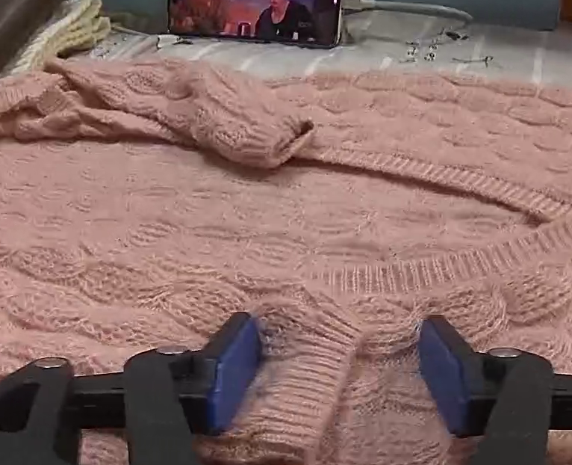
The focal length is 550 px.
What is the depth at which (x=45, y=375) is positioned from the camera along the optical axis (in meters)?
0.086

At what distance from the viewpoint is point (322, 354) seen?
144mm

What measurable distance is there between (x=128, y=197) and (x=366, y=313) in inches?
4.86

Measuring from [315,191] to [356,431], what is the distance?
0.113 m

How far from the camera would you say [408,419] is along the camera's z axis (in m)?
0.133

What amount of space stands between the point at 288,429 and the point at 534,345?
0.232 ft

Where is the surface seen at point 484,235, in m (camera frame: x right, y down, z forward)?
(0.069, 0.001, 0.189)

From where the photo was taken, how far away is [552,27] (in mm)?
417

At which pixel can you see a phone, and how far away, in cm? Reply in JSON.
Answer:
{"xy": [255, 0], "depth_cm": 41.6}

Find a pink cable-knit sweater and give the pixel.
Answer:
(279, 220)

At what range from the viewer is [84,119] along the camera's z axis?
0.285 meters

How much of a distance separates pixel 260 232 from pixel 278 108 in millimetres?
79

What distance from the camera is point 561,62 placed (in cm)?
34.8

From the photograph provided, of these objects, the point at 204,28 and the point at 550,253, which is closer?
the point at 550,253

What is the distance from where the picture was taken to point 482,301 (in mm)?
158

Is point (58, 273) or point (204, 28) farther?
point (204, 28)

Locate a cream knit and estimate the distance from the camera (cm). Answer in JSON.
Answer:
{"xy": [70, 26], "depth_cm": 40.0}

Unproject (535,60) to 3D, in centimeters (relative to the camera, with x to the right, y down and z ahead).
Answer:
(17.5, -12.0, 35.4)

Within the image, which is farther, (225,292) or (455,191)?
(455,191)

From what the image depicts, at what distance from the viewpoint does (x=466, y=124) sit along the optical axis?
0.255 metres
